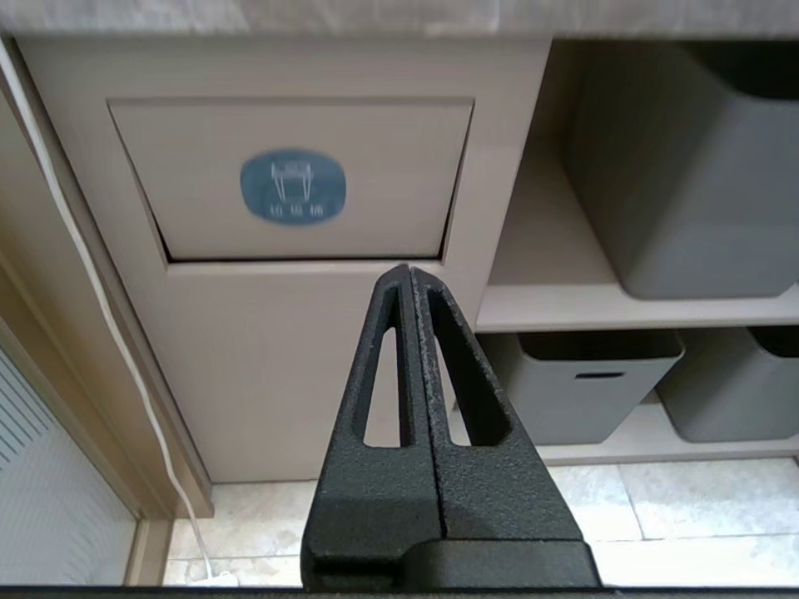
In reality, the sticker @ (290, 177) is 0.098 m wide.
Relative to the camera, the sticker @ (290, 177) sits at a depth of 0.506 m.
